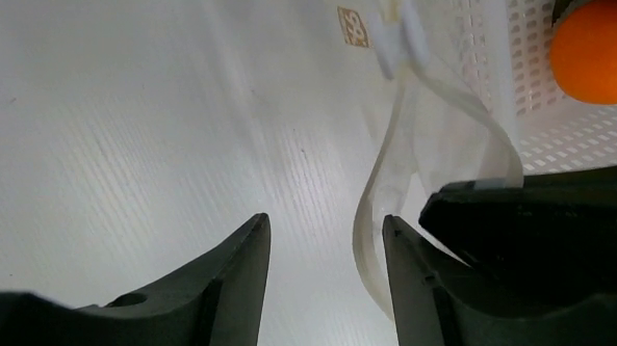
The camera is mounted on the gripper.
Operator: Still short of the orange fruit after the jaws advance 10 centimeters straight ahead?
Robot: Yes
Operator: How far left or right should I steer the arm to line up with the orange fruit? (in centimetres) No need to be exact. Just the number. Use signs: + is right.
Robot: 18
